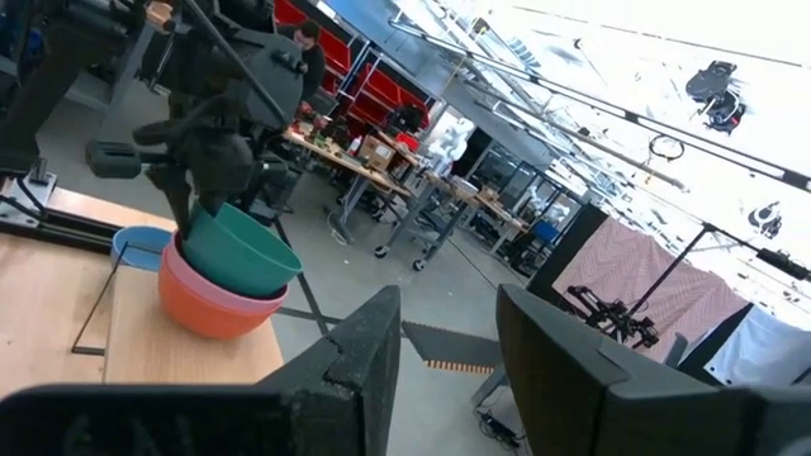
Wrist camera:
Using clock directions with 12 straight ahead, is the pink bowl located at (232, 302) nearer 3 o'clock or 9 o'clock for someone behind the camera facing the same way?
9 o'clock

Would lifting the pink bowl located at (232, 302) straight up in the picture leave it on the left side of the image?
Yes

